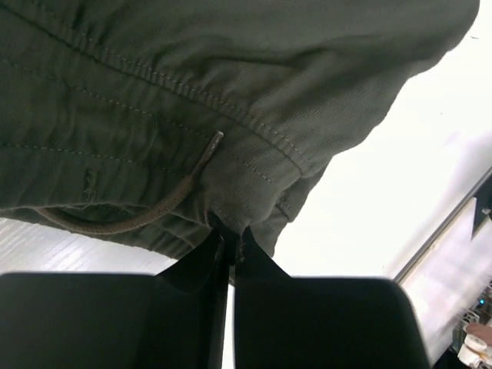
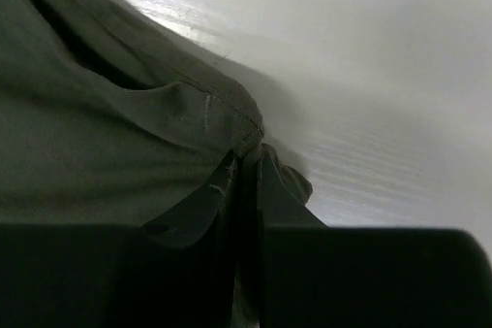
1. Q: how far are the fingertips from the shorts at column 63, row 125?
about 3.0 inches
